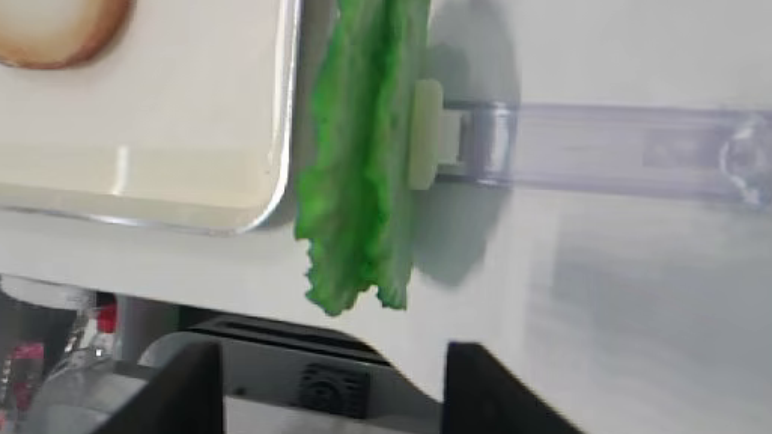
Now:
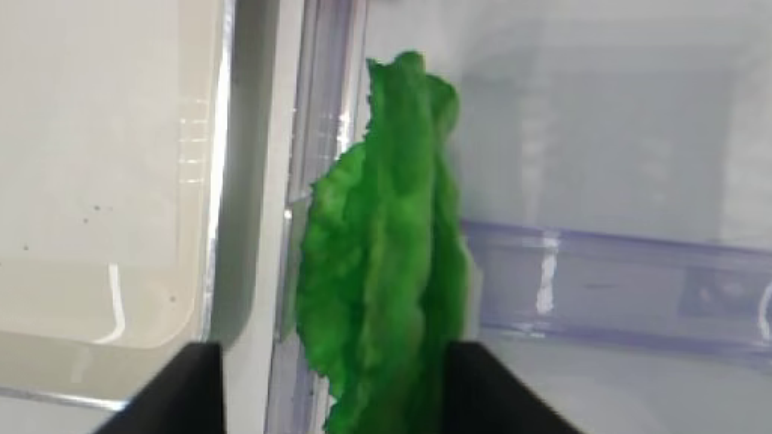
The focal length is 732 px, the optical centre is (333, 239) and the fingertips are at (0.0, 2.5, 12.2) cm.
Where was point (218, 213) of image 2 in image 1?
[292, 107]
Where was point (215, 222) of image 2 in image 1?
[290, 114]
